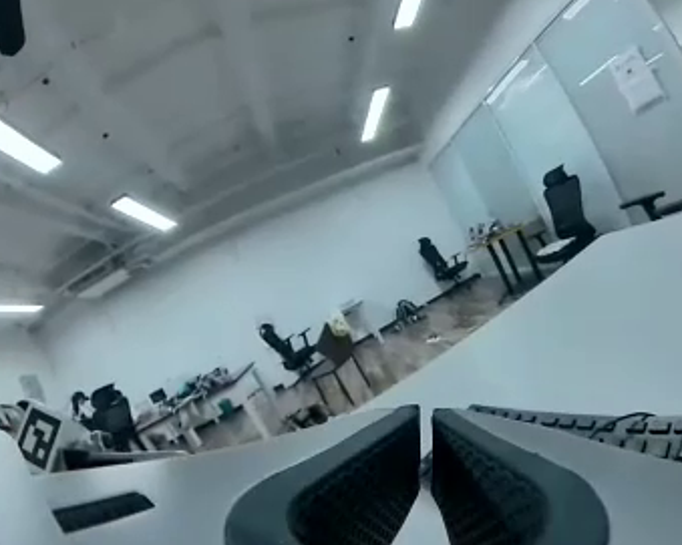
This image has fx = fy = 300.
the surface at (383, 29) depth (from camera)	3.33 metres
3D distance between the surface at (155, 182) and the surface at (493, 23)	5.32 metres
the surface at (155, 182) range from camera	4.74 metres
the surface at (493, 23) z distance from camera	2.54 metres
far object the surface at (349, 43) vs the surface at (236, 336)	the surface at (236, 336)
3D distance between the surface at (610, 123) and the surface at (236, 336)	5.93 metres
